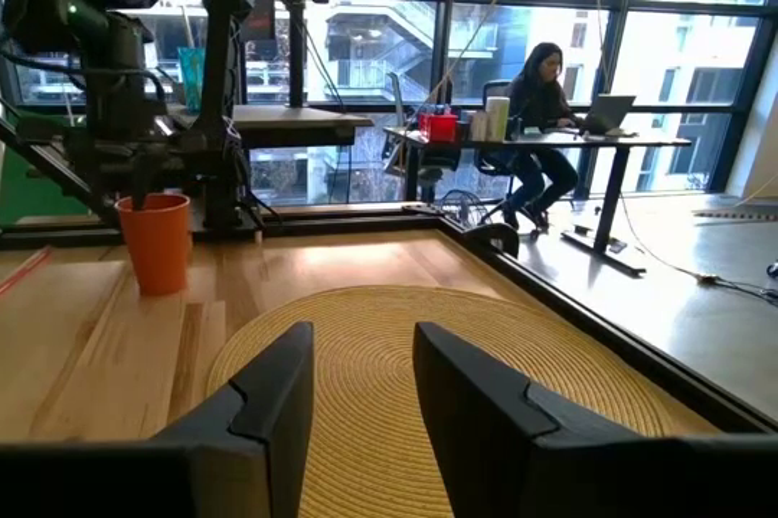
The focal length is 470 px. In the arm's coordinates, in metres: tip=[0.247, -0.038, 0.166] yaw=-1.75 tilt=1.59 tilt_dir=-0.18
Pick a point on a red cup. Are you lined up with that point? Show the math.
Red cup: at (154, 228)
Spot straight below the gripper: below the picture
Error right in the picture ≈ -0.197 m
Error up in the picture ≈ 0.387 m
Picture right, in the arm's axes = (cos(yaw), sin(yaw)) = (cos(-1.75), sin(-1.75)) = (-0.178, -0.984)
Picture up, in the arm's axes = (-sin(yaw), cos(yaw)) = (0.984, -0.178)
Move = error right × picture right + error up × picture up = -0.197 × (-0.178, -0.984) + 0.387 × (0.984, -0.178) = (0.416, 0.125) m
Target = tip + move = (0.247, -0.038) + (0.416, 0.125) = (0.663, 0.087) m
Distance to move = √(0.416² + 0.125²) = 0.434 m
Lined up (within 0.02 m)? 0.434 ≥ 0.02, so no
